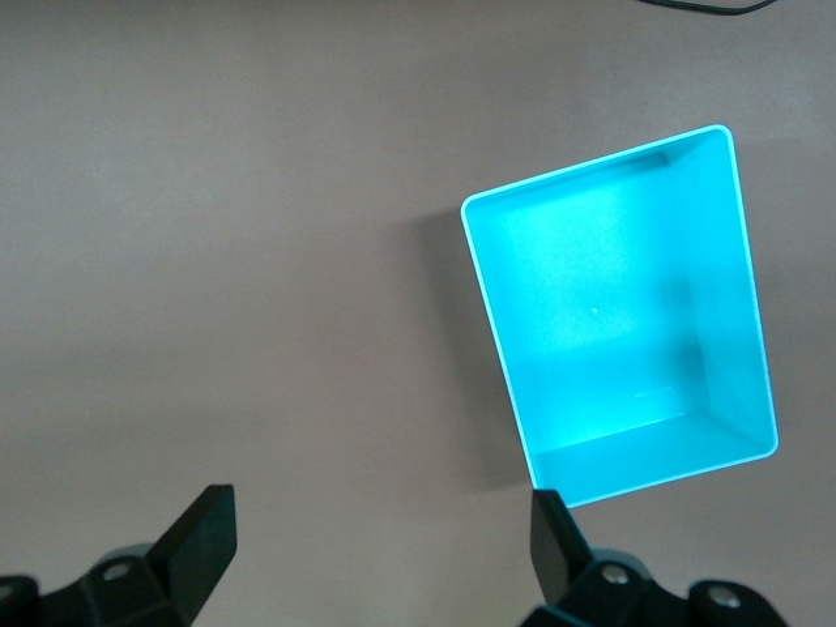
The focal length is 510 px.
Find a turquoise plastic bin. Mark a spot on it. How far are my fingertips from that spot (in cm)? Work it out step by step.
Where the fingertips would meet: pixel (387, 499), depth ≈ 16.4 cm
Turquoise plastic bin: pixel (614, 261), depth ≈ 55.0 cm
Ahead = object depth − fingertip depth = 55.0 − 16.4 = 38.6 cm
Right of the fingertips ≈ 22.2 cm
Down from the fingertips ≈ -11.8 cm
Total distance = √(ahead² + right² + down²) = √(38.6² + 22.2² + (-11.8)²) = 46.1 cm
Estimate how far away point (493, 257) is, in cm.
54.8
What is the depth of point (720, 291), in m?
0.503
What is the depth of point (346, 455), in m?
0.598
